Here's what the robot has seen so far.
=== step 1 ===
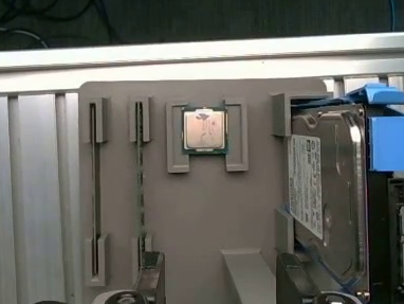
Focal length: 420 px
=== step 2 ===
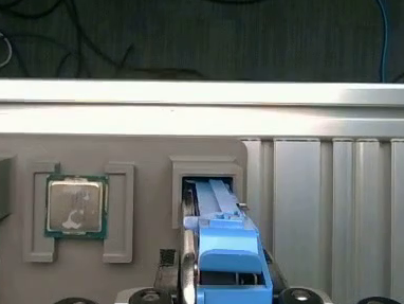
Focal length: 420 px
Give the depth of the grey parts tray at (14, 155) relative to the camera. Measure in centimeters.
26 cm or so.
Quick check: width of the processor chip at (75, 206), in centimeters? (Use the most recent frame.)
I'd say 4 cm.
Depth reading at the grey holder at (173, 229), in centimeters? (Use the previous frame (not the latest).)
34 cm, roughly.
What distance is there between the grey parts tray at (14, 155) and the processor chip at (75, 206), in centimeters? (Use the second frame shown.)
Around 5 cm, point to point.
